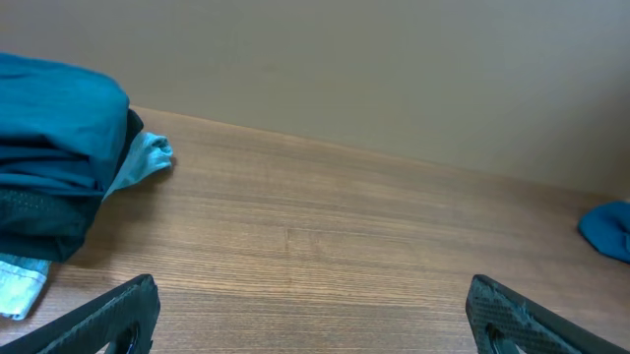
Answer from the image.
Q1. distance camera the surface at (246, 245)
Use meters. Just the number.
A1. 0.346

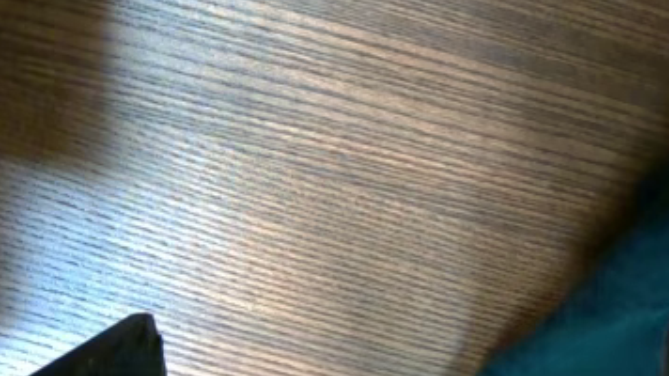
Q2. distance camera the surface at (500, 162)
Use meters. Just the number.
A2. 0.157

